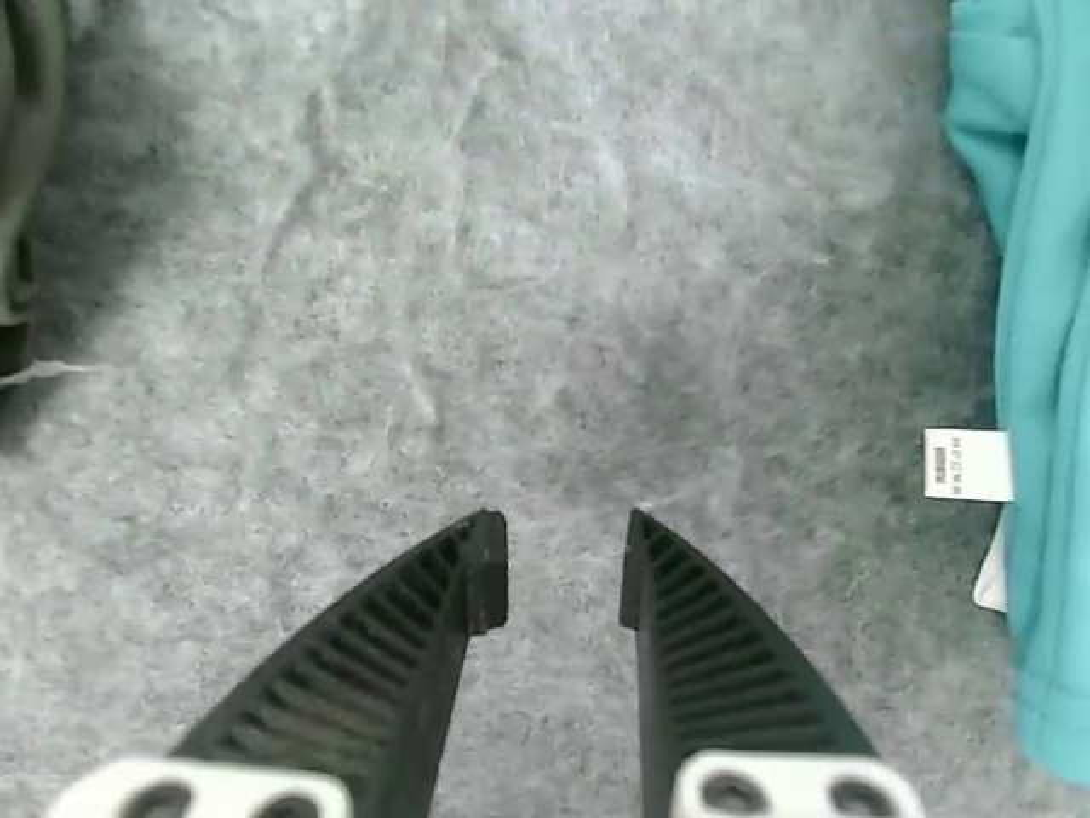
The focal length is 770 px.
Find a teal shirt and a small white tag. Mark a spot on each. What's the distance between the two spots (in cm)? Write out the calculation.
Teal shirt: pixel (1019, 51), depth ≈ 12.7 cm
Small white tag: pixel (966, 460), depth ≈ 14.5 cm
Difference in the image plane ≈ 6.8 cm
Depth difference = 14.5 − 12.7 = 1.8 cm
Straight-line distance = √(difference in the image plane² + depth difference²) = √(6.8² + 1.8²) = 7.0 cm
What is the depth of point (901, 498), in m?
0.160
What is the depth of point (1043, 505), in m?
0.136
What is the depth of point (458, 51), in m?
0.140
